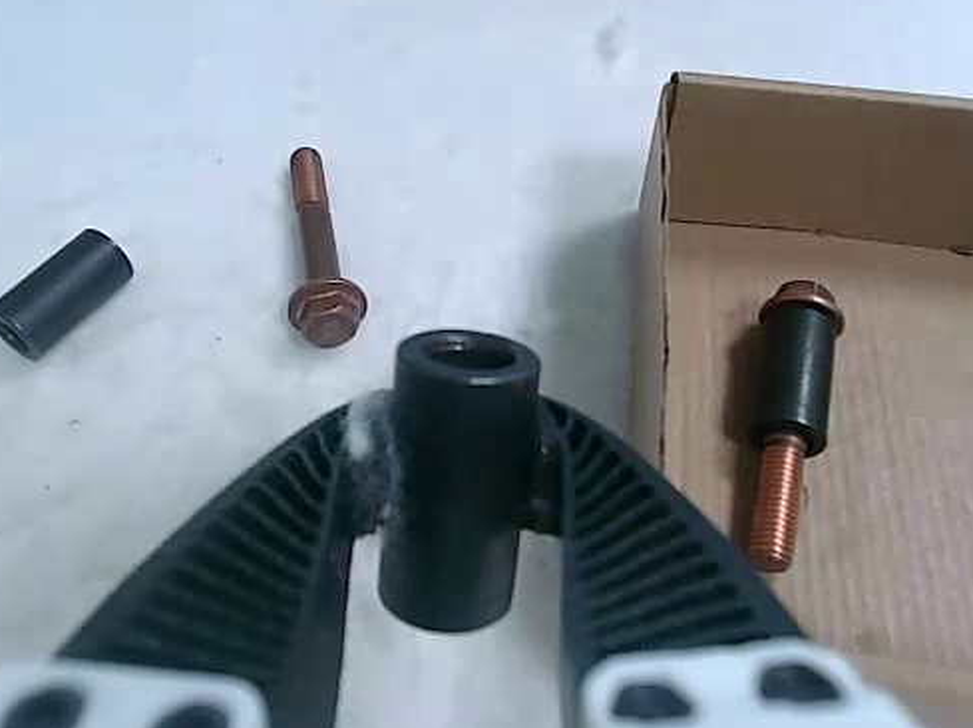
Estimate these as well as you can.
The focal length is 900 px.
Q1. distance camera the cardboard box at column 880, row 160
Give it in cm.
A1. 23.8 cm

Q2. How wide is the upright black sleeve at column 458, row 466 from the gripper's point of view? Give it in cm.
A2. 2.0 cm

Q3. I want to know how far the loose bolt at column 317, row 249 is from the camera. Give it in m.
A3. 0.254 m

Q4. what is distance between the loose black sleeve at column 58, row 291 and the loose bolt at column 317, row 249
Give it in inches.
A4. 2.6 in

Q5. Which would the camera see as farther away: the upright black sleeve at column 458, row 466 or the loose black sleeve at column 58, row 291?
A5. the loose black sleeve

